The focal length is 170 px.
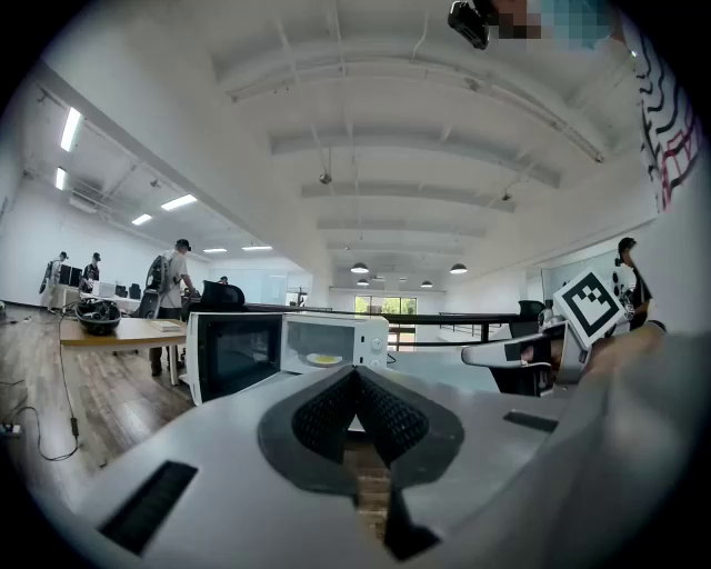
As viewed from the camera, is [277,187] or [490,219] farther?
[490,219]

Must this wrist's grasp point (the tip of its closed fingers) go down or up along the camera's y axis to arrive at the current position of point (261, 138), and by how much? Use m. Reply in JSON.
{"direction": "up", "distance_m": 2.464}

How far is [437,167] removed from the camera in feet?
8.958

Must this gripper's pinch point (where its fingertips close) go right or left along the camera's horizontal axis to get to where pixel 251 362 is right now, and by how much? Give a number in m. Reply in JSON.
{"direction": "left", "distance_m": 0.356}

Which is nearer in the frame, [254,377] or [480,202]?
[254,377]

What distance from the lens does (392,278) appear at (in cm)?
649.3

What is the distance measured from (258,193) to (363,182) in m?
2.180

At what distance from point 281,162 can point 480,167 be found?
3.866 m

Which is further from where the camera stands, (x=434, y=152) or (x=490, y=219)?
(x=490, y=219)

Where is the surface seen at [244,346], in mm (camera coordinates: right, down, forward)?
(-346, 195, 457)

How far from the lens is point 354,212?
4.301 meters

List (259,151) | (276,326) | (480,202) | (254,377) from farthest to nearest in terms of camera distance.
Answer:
1. (480,202)
2. (259,151)
3. (276,326)
4. (254,377)

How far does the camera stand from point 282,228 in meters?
3.292

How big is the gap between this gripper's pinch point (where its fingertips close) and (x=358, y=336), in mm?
530

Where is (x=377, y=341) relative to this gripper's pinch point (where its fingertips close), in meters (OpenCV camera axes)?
(0.071, 0.150, 0.464)

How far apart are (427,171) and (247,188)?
3.314 m

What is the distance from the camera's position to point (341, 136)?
2183 millimetres

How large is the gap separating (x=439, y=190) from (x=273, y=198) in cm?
362.4

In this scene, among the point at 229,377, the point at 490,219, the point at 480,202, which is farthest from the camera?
the point at 490,219

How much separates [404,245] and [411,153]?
10.502 ft

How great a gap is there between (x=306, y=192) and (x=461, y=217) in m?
4.158

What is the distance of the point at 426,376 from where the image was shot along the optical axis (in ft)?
2.159

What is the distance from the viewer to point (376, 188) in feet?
11.478

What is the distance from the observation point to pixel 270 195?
106.29 inches

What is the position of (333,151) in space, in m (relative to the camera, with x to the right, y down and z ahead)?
(-0.363, -2.291, 2.444)

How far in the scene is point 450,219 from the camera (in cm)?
421.0

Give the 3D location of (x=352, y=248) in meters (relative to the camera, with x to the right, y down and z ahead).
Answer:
(-0.075, -1.221, 5.616)
